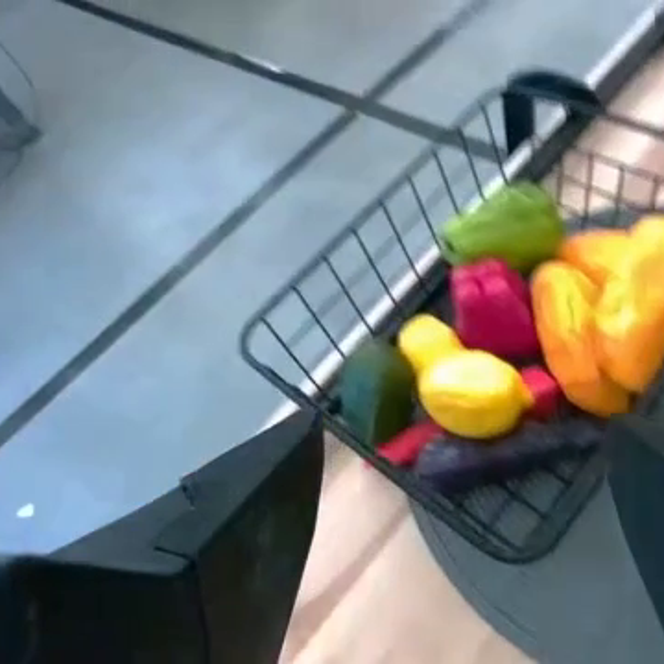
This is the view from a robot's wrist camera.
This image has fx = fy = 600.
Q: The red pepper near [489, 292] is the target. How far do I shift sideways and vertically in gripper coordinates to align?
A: 3.5 cm to the right, 5.6 cm down
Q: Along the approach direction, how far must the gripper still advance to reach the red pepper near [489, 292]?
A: 30.2 cm
